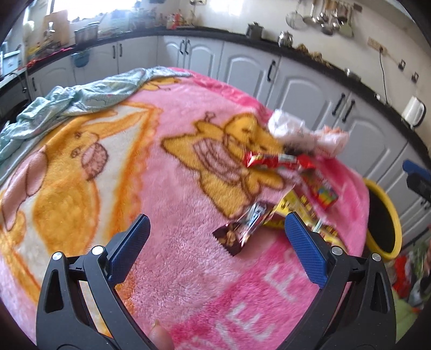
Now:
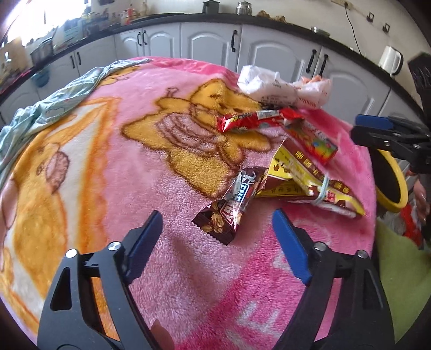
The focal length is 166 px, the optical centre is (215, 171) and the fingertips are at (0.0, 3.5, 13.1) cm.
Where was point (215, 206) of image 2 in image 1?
[231, 225]
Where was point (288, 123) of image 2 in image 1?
[301, 170]
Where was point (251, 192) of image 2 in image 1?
[260, 221]
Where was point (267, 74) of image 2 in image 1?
[294, 122]
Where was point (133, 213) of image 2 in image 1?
[165, 217]
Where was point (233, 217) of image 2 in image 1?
[243, 236]
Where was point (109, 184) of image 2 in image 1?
[146, 188]
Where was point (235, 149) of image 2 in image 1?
[254, 183]
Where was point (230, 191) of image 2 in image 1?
[244, 217]
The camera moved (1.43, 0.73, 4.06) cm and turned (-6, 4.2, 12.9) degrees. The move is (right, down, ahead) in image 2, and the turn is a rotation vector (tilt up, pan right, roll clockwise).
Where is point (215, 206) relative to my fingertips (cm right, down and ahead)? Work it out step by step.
In image 1: (231, 225)
Lens distortion: too large to triangulate
Depth by eye ≈ 12.5 cm
Right of the camera = (x - centre x) × depth / focal length = (215 - 215) × 12.5 / 166 = 0.0 cm
Down from the camera = (y - centre y) × depth / focal length = (206 - 171) × 12.5 / 166 = 2.6 cm
From the fingertips = (right, down, depth) - fingertips = (0.0, 2.6, 12.5) - (0.0, 3.5, 13.1) = (0.0, -0.9, -0.6) cm
If I closed now, would that point be between the fingertips? yes
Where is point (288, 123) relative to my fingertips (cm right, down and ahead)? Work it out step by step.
In image 1: (301, 170)
Lens distortion: too large to triangulate
Depth by eye ≈ 17.8 cm
Right of the camera ≈ 8.6 cm
Down from the camera ≈ -5.7 cm
From the fingertips = (right, down, depth) - fingertips = (8.6, -5.7, 17.8) - (0.0, 3.5, 13.1) = (8.6, -9.2, 4.7) cm
If I closed now, would that point be between the fingertips? no
